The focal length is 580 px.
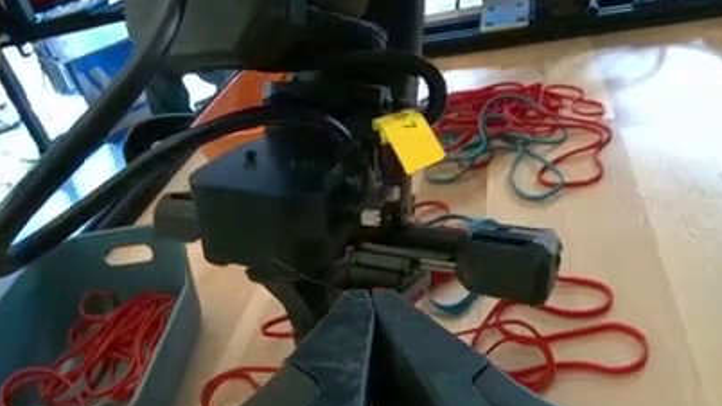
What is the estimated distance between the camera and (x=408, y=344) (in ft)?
0.263

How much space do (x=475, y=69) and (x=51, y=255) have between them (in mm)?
431

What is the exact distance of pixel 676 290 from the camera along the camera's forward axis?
30.0cm

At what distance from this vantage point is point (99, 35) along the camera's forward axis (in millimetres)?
2901

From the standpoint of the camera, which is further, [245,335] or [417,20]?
[245,335]

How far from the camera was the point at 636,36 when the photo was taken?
1.902 ft

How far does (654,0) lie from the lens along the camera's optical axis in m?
0.599

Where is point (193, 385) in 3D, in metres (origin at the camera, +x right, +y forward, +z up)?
(-0.092, 0.308, -0.099)

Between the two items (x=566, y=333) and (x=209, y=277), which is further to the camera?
(x=209, y=277)

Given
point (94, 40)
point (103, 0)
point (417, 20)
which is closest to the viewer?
point (417, 20)

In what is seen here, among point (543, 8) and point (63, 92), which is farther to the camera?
point (63, 92)

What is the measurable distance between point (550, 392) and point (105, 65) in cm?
304.9

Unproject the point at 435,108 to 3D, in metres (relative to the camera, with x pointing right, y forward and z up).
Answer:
(0.030, 0.241, 0.038)

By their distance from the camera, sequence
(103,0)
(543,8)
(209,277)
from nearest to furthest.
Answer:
1. (209,277)
2. (543,8)
3. (103,0)

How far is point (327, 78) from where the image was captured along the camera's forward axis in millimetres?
210

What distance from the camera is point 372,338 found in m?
0.083

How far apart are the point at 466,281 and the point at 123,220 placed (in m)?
0.342

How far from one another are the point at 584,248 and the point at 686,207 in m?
0.069

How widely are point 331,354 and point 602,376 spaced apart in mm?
227

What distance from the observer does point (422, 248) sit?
23.6 centimetres

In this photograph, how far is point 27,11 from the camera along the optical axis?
1979 mm

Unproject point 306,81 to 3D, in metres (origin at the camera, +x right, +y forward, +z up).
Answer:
(-0.020, 0.212, 0.044)

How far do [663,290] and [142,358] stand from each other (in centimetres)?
28.3
